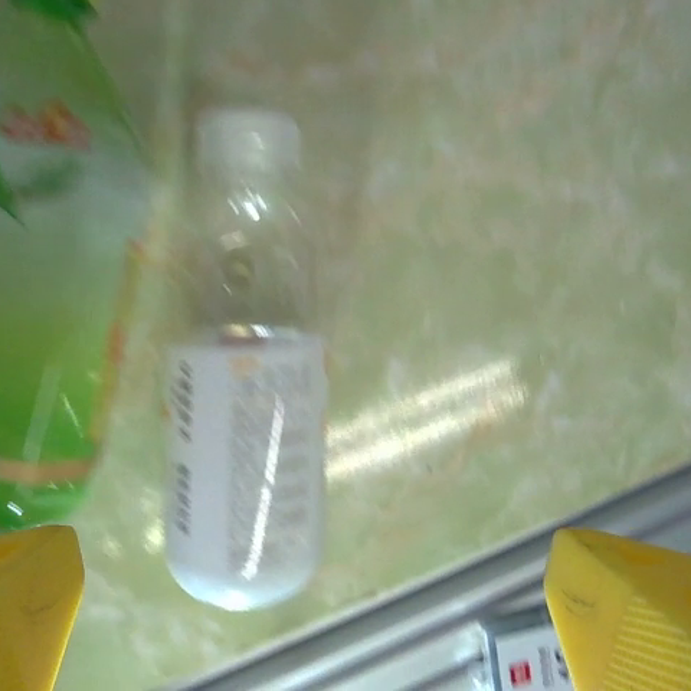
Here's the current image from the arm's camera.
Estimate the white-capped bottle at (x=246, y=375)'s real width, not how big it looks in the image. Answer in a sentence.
The white-capped bottle at (x=246, y=375) has a width of 5.7 cm.
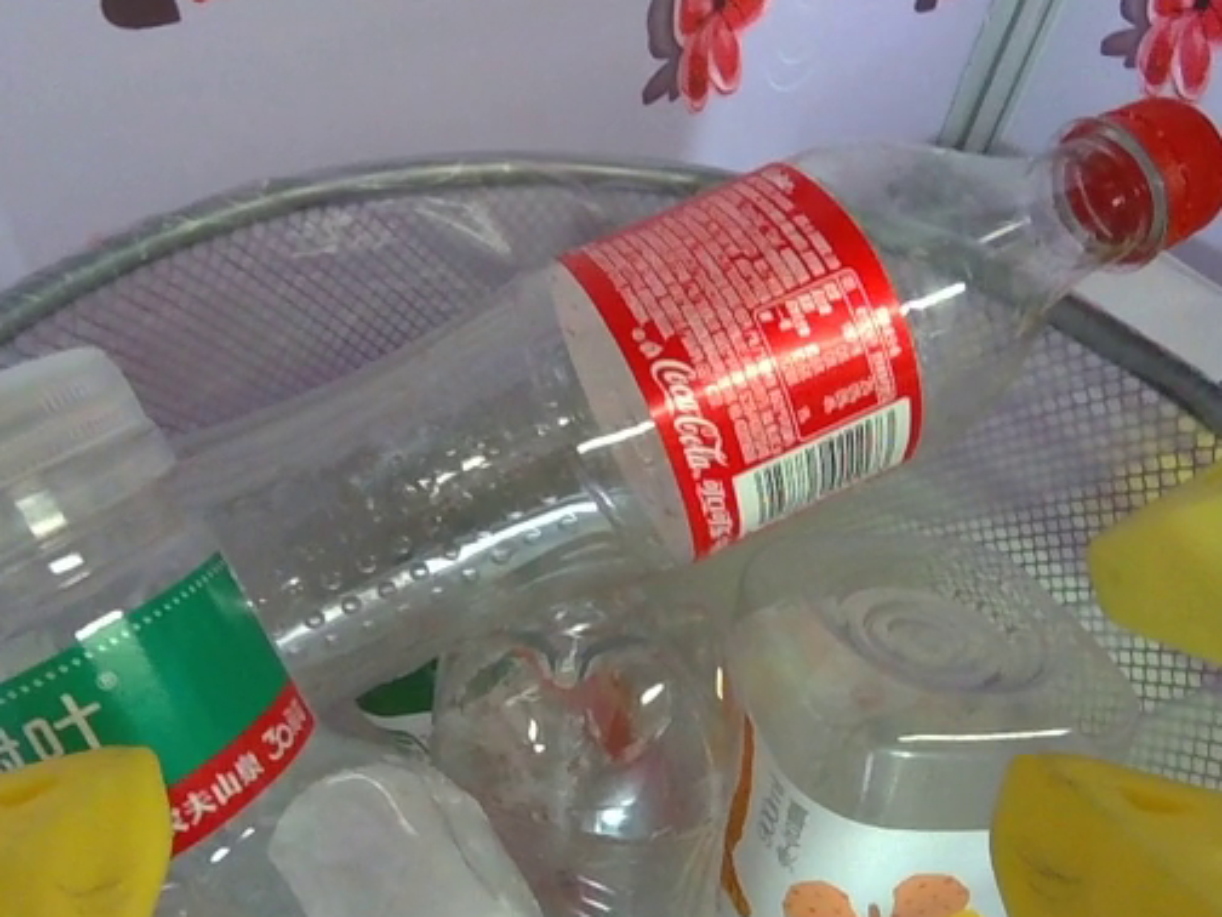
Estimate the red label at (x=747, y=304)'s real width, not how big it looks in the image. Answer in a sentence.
The red label at (x=747, y=304) has a width of 4.6 cm.
